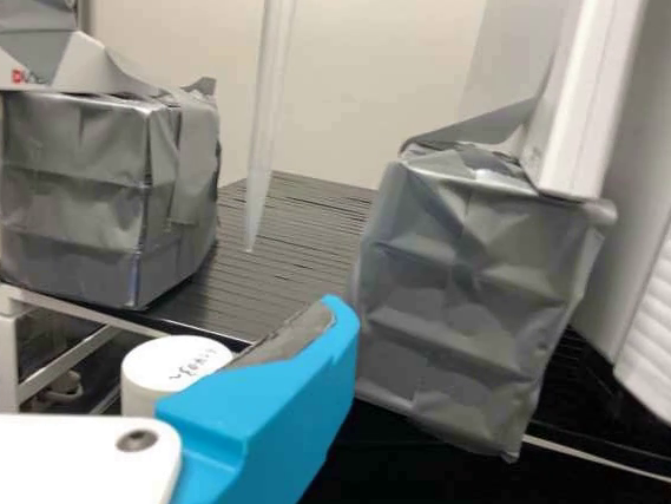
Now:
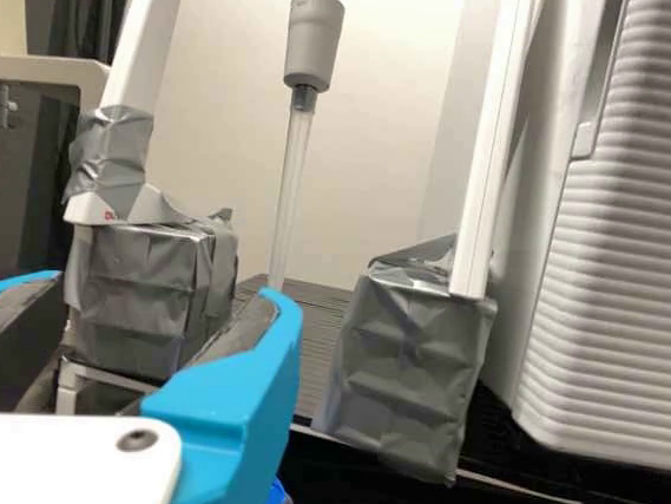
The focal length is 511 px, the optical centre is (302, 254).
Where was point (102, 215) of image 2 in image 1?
[6, 74]
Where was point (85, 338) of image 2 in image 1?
[11, 252]
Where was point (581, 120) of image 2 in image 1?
out of view
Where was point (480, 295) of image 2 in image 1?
[593, 193]
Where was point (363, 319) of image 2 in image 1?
[392, 230]
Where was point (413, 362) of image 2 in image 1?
[468, 296]
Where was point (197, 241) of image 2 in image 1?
[147, 114]
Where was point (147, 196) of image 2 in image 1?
[83, 52]
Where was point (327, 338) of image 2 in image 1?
[341, 247]
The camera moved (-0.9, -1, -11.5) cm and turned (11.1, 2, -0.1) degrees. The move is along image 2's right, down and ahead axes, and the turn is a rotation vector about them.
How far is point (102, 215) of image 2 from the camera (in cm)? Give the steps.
In image 1: (6, 74)
Lens distortion: small
Corrected for the turn = (6, 74) rotated by (-11.1, -2, 0.1) degrees = (-3, 176)
Shift in x = -3 - 102 = -105 px
Pixels from centre = -3 - 302 = -305 px
Depth = (focal length × move right - pixels from centre × move ahead) / shift = (511 × (-0.9) - (-305) × (-11.5)) / (-105) = (-459.9 - 3507.5) / (-105) = -3967.4 / (-105) = 37.8 cm
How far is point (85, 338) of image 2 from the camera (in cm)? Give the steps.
In image 1: (11, 252)
Lens distortion: small
Corrected for the turn = (11, 252) rotated by (-11.1, -2, 0.1) degrees = (-19, 353)
Shift in x = -19 - 85 = -104 px
Pixels from centre = -19 - 302 = -321 px
Depth = (focal length × move right - pixels from centre × move ahead) / shift = (511 × (-0.9) - (-321) × (-11.5)) / (-104) = (-459.9 - 3691.5) / (-104) = -4151.4 / (-104) = 39.9 cm
